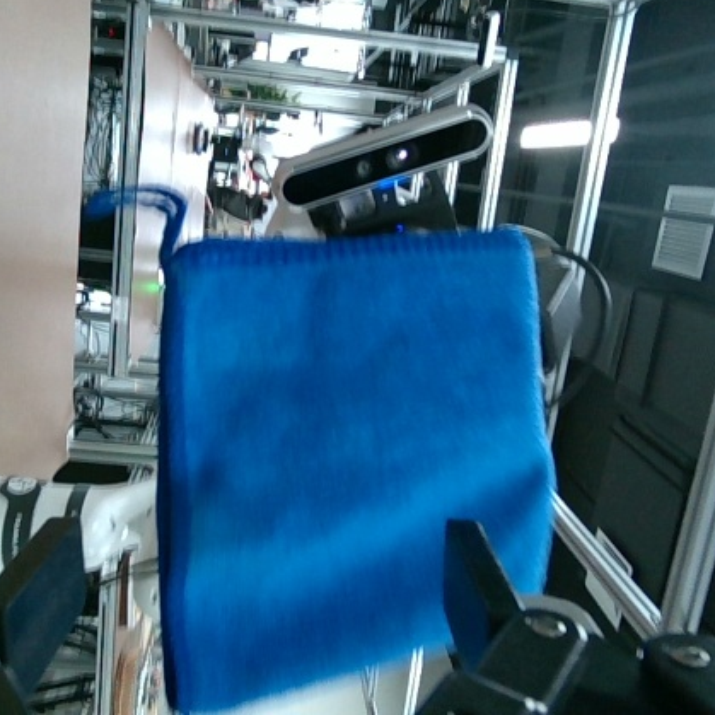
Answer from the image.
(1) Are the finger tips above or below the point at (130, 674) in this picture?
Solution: above
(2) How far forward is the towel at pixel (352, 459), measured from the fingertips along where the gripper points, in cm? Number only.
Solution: 3.0
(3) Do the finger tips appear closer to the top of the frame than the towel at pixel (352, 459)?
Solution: no
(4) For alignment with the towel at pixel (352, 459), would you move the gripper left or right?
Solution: right
